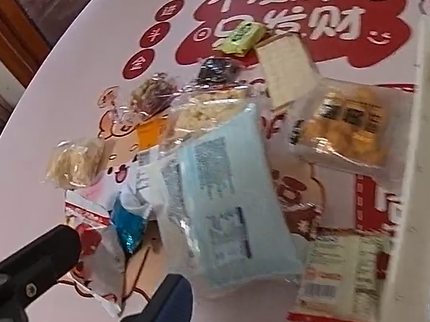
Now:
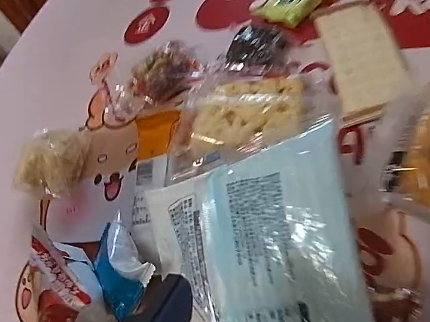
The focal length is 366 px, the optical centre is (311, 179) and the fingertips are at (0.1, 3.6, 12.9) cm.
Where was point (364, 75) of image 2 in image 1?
[287, 82]
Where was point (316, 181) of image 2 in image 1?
[245, 139]
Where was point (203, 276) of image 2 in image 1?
[181, 199]
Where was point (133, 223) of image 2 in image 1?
[137, 189]
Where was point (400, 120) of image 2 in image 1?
[304, 103]
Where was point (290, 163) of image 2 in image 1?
[230, 131]
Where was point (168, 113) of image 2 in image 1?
[159, 120]
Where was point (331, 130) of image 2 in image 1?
[255, 111]
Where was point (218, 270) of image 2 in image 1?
[190, 194]
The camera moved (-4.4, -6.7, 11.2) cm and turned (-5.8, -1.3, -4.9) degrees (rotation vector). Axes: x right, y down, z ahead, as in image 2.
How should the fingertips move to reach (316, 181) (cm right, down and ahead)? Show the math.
Same point in image 1: (245, 139)
Lens distortion: small
With the camera's turn undone = (245, 139) rotated by (5.8, 1.3, 4.9) degrees = (258, 96)
Shift in y = 96 - 181 = -85 px
Pixels from centre = 96 - 179 = -83 px
Depth = (focal length * move down - pixels from centre * move ahead) / shift = (366 * (-6.7) - (-83) * 11.2) / (-85) = (-2452.2 - (-929.6)) / (-85) = -1522.6 / (-85) = 17.9 cm
Right of the camera = (x - centre x) * depth / focal length = (316 - 311) * 17.9 / 366 = 0.2 cm
Down from the camera = (y - centre y) * depth / focal length = (181 - 179) * 17.9 / 366 = 0.1 cm
Offset = (right, down, depth) - fingertips = (0.2, 0.1, 17.9) - (0.1, 3.6, 12.9) = (0.1, -3.5, 5.0) cm
Between the fingers? no
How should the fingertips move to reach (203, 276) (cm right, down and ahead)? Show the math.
Same point in image 1: (181, 199)
Lens distortion: small
With the camera's turn undone = (181, 199) rotated by (5.8, 1.3, 4.9) degrees = (190, 151)
Shift in y = 151 - 276 = -125 px
Pixels from centre = 151 - 179 = -28 px
Depth = (focal length * move down - pixels from centre * move ahead) / shift = (366 * (-6.7) - (-28) * 11.2) / (-125) = (-2452.2 - (-313.6)) / (-125) = -2138.6 / (-125) = 17.1 cm
Right of the camera ≈ -5.3 cm
Down from the camera ≈ 4.8 cm
Offset = (right, down, depth) - fingertips = (-5.3, 4.8, 17.1) - (0.1, 3.6, 12.9) = (-5.4, 1.2, 4.2) cm
Between the fingers? no
